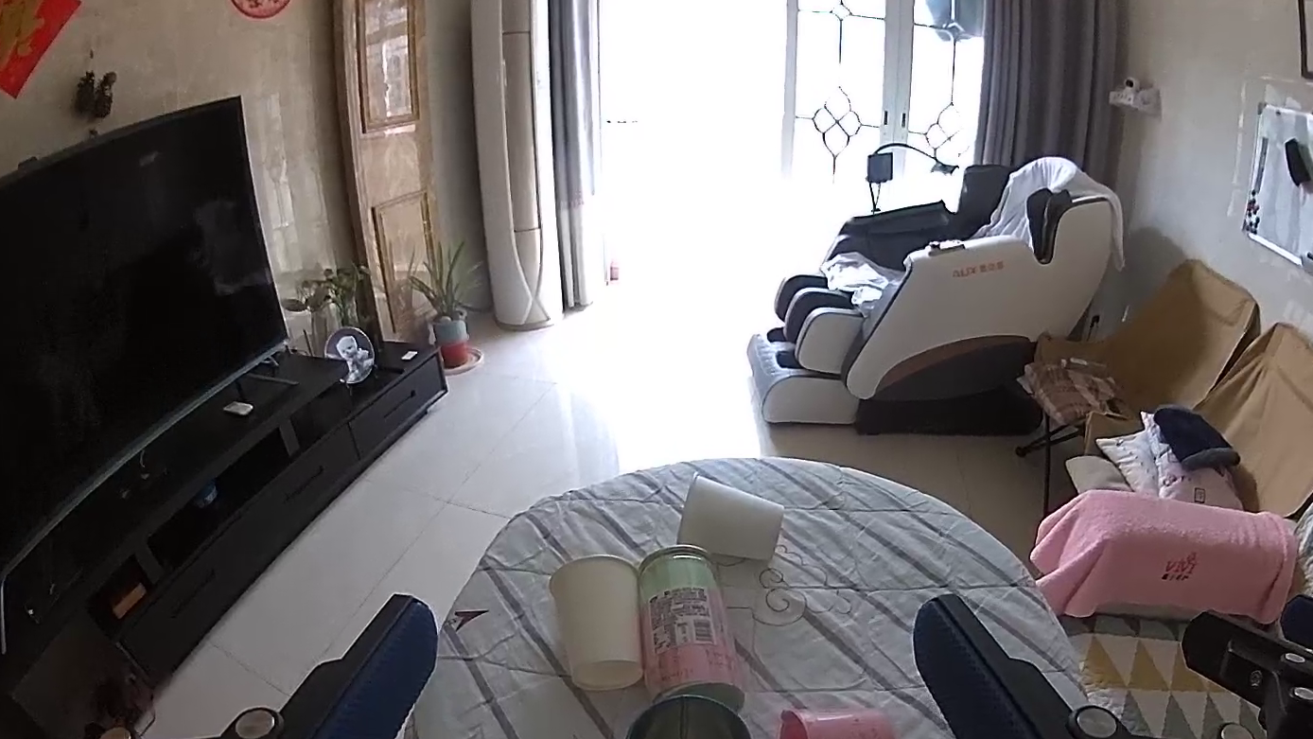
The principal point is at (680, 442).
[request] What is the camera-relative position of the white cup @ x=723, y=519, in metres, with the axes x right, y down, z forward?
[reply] 0.045, 0.077, 0.504
